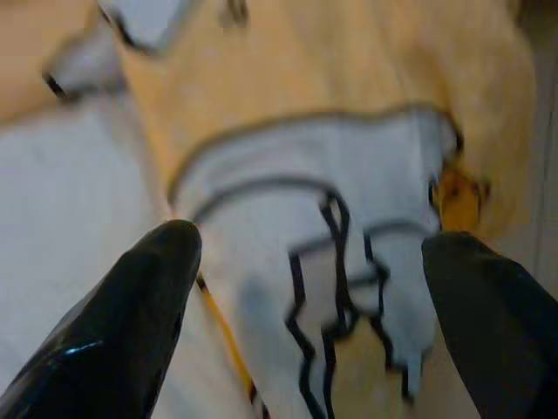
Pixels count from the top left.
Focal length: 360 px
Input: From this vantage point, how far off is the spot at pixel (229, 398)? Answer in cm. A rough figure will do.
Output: About 16 centimetres.
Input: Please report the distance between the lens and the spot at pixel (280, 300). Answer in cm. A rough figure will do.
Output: About 17 centimetres.
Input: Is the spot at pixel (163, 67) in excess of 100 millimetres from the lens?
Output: Yes.
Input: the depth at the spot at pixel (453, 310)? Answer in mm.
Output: About 86 millimetres.
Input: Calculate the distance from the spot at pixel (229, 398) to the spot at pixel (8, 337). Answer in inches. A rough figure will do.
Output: About 5 inches.
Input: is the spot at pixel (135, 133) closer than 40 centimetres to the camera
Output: Yes.
